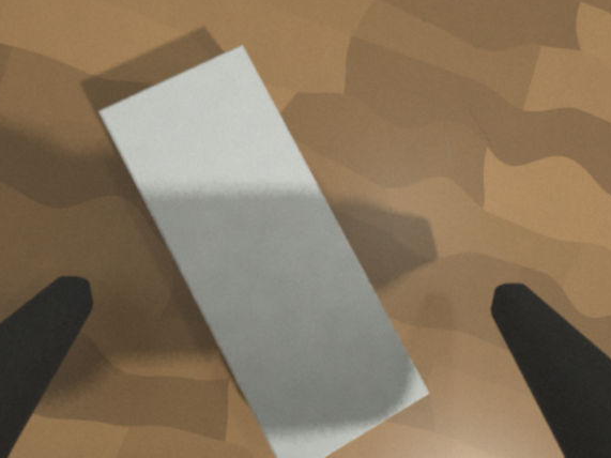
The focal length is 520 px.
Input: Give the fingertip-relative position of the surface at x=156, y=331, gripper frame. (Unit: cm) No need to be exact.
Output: left 4 cm, down 2 cm, forward 1 cm
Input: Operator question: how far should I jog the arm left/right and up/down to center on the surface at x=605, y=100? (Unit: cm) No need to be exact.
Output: right 9 cm, up 3 cm
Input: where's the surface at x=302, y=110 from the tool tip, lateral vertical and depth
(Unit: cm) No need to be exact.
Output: right 0 cm, up 3 cm, forward 4 cm
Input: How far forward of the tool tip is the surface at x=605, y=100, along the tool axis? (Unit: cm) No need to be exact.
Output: roughly 5 cm
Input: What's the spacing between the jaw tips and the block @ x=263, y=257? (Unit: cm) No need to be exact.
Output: roughly 1 cm
